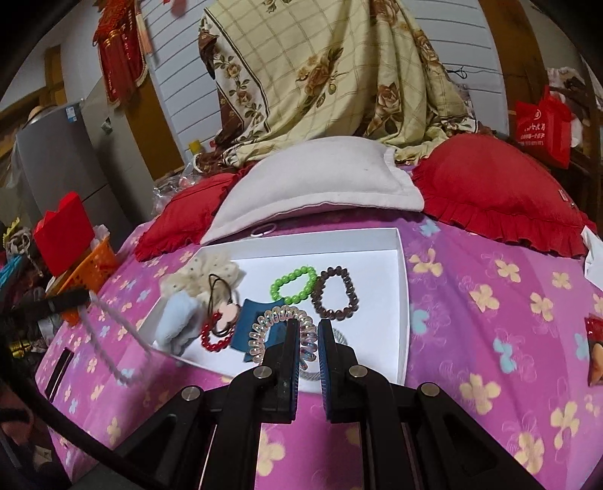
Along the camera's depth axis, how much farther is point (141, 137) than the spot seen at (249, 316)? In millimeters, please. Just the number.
799

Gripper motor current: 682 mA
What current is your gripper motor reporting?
My gripper motor is reporting 682 mA.

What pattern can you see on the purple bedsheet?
It has a print of flowers in pale yellow and light blue.

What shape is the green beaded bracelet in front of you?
It is a round ring.

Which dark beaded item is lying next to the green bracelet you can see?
A dark brown beaded bracelet is next to the green one.

